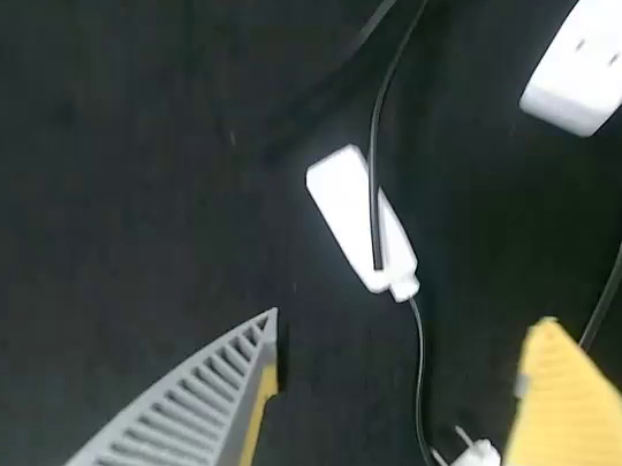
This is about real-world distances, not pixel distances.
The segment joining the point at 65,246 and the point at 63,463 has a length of 8.9 cm.
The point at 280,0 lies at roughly 21.0 cm from the camera.
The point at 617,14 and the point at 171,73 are 16.6 cm apart.
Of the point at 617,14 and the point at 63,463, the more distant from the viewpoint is the point at 63,463.
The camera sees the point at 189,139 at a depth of 21.1 cm.
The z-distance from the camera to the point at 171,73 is 21.2 cm.
